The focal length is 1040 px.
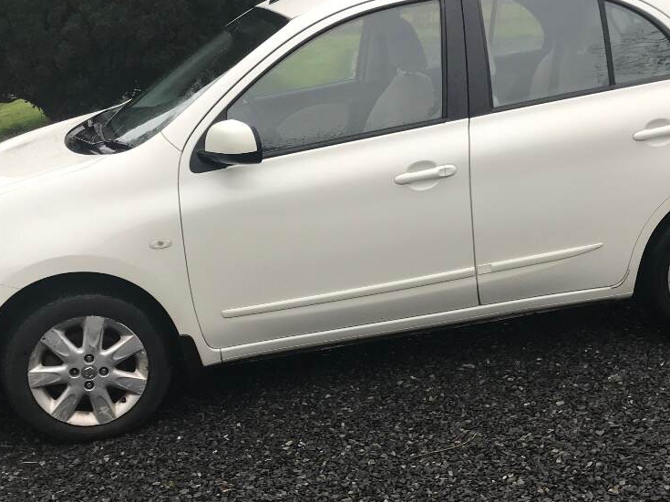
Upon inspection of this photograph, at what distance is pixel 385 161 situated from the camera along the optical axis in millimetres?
4388

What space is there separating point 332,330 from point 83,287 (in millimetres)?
1063

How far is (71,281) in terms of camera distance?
13.9 ft

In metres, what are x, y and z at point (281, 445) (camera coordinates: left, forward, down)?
(0.22, 4.24, 0.80)

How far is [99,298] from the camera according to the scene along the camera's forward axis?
13.8 feet

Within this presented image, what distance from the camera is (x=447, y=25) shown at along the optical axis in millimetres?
4590

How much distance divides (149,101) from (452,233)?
5.15ft

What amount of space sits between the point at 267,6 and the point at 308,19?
685mm

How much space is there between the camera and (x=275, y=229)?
4305 millimetres

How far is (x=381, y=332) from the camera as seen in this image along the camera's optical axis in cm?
456

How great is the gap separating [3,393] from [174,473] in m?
1.15

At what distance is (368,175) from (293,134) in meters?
0.36

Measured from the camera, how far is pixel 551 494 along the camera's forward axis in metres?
3.68

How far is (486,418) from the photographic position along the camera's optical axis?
4319 mm

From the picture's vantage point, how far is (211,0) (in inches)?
384

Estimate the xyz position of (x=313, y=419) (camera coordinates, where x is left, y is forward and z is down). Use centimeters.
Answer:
(9, 445, 73)

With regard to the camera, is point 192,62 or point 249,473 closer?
point 249,473

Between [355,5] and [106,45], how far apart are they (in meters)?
5.69

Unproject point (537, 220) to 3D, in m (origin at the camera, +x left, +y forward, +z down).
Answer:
(-0.89, 4.57, -0.13)
